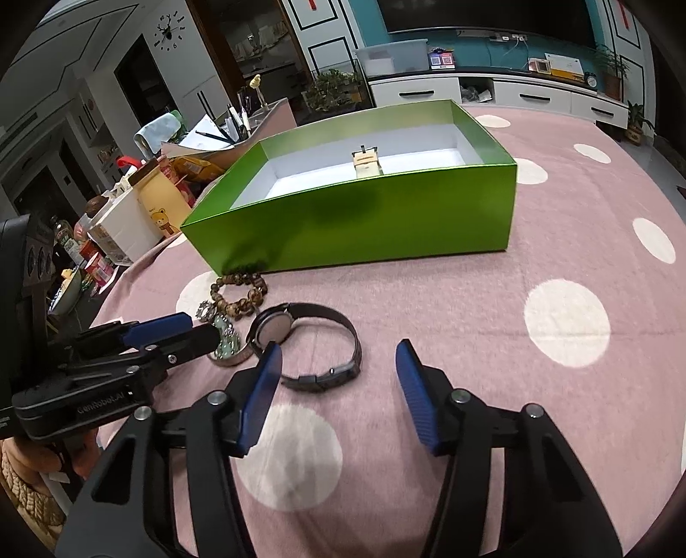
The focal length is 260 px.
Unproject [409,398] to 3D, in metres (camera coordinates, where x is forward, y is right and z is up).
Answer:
(0.100, 0.030, -0.050)

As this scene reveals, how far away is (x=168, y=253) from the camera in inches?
13.84

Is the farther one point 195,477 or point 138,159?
point 138,159

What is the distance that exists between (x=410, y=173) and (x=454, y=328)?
0.098m

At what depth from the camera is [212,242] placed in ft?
0.713

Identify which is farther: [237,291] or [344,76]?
[344,76]

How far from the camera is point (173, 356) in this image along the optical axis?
12.1 centimetres

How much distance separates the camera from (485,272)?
0.557ft

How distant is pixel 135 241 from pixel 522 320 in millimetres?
545

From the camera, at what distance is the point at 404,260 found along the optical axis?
0.201 m

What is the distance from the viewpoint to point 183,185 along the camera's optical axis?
437 mm

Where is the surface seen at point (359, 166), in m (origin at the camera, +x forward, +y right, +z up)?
(0.208, 0.017, 0.095)

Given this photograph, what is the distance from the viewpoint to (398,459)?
0.111 m

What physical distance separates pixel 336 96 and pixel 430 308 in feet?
6.587

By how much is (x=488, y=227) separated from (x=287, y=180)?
296 millimetres

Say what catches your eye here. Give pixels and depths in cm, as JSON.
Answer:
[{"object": "pink tablecloth", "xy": [472, 301], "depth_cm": 15.9}, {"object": "black watch", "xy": [300, 338], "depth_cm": 18.2}]

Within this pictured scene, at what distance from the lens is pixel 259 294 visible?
8.43 inches

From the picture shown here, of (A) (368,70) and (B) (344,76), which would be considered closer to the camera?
(A) (368,70)
